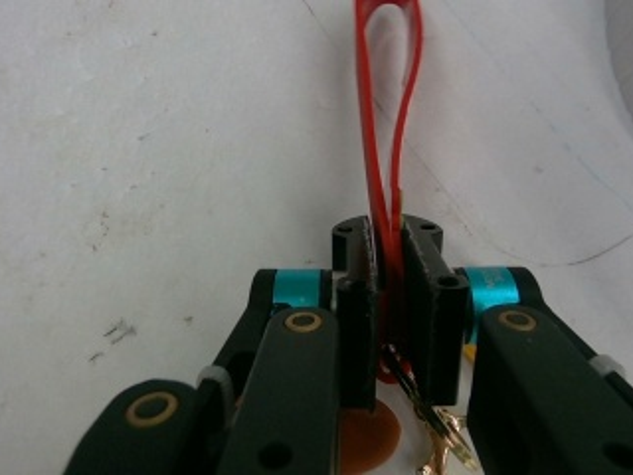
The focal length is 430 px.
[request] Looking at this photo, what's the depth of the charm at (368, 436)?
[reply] approximately 7.9 cm
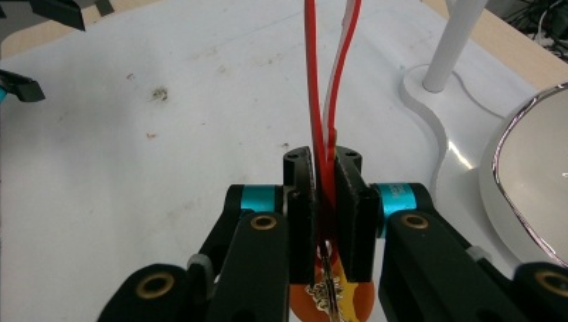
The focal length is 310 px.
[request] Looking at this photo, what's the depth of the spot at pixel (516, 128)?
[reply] approximately 19.0 cm
